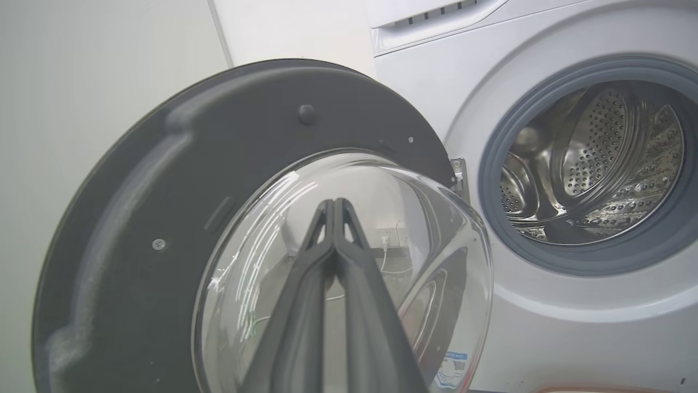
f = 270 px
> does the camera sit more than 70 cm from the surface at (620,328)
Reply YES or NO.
NO
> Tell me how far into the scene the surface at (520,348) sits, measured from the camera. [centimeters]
Depth: 50.3 cm.
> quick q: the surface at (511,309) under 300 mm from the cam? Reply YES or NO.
NO
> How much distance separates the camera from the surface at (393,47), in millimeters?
It's roughly 405 mm from the lens.
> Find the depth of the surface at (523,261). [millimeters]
It's about 465 mm away.
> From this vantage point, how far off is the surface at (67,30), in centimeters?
It's roughly 55.6 cm from the lens.
